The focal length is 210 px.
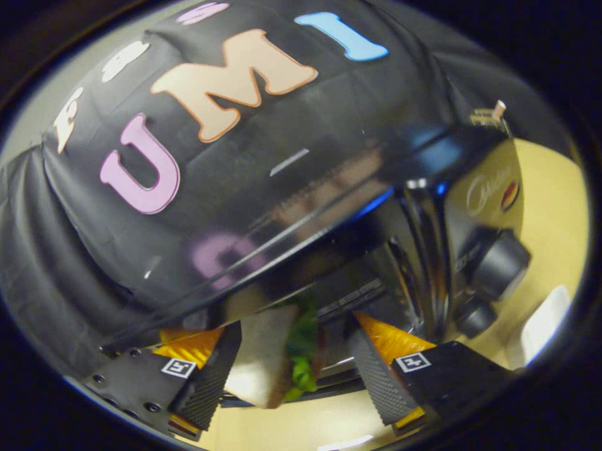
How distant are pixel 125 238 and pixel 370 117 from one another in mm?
878

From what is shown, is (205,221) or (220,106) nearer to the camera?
(220,106)

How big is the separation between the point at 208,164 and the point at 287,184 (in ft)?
0.72

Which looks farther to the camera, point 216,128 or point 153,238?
point 153,238

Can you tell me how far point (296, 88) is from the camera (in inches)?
15.67

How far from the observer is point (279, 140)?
47.0cm

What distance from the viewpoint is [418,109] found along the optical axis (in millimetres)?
437

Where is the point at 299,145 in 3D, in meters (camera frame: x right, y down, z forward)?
(-0.002, -0.231, 0.482)

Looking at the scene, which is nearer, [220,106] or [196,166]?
[220,106]

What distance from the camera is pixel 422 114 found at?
44.5 centimetres

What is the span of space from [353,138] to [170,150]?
1.604ft

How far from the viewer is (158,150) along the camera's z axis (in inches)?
16.89

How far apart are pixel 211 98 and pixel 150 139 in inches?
8.40

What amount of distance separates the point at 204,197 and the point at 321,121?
15.34 inches

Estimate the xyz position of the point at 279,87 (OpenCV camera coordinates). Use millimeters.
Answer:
(-47, -389, 391)

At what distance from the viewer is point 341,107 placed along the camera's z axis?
1.423 feet

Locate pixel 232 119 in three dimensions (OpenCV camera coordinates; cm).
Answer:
(-16.5, -30.2, 42.2)

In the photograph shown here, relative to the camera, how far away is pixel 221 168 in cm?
49.1

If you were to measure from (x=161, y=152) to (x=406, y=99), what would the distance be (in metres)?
0.70

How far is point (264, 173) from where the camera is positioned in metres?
0.51

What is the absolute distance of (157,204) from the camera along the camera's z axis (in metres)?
0.51
